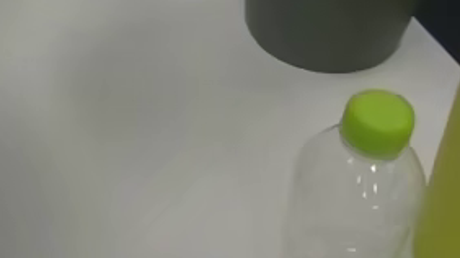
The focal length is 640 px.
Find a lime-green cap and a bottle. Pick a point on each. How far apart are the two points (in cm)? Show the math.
Lime-green cap: at (377, 123), depth ≈ 27.8 cm
Bottle: at (353, 200), depth ≈ 29.9 cm
Difference in the image plane ≈ 3.5 cm
Depth difference = 29.9 − 27.8 = 2.1 cm
Total distance = √(difference in the image plane² + depth difference²) = √(3.5² + 2.1²) = 4.1 cm
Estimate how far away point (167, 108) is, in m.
0.564
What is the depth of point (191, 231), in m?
0.483
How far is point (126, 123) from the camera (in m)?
0.552
